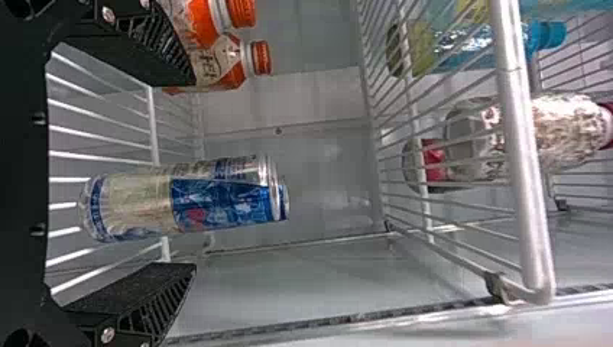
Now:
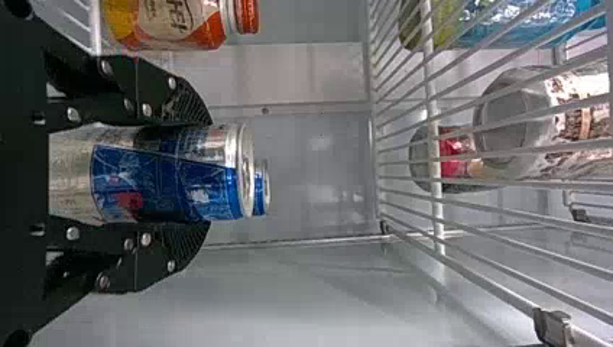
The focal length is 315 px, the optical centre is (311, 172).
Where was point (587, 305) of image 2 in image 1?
[510, 265]
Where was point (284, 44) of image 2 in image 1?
[292, 73]
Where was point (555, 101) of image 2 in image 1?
[488, 125]
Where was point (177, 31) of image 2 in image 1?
[208, 78]
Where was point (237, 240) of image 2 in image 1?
[263, 244]
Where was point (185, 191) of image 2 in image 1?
[234, 204]
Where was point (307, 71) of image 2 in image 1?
[313, 95]
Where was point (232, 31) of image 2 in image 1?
[250, 74]
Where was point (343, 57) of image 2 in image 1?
[343, 80]
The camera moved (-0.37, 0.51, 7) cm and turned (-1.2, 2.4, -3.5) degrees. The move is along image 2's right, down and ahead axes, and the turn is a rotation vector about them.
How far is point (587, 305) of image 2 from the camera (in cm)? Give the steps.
In image 1: (510, 265)
Lens distortion: small
Corrected for the turn = (510, 265) rotated by (1.2, -2.4, 3.5) degrees = (485, 267)
Disparity in x = 485 - 587 = -102 px
Pixels from centre = 485 - 311 = 174 px
Depth = (focal length * move right - pixels from centre * move ahead) / disparity = (315 * (-0.37) - 174 * 7) / (-102) = (-116.55 - 1218) / (-102) = -1334.55 / (-102) = 13.1 cm
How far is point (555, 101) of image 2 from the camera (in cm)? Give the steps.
In image 1: (488, 125)
Lens distortion: small
Corrected for the turn = (488, 125) rotated by (1.2, -2.4, 3.5) degrees = (474, 130)
Disparity in x = 474 - 555 = -81 px
Pixels from centre = 474 - 311 = 163 px
Depth = (focal length * move right - pixels from centre * move ahead) / disparity = (315 * (-0.37) - 163 * 7) / (-81) = (-116.55 - 1141) / (-81) = -1257.55 / (-81) = 15.5 cm
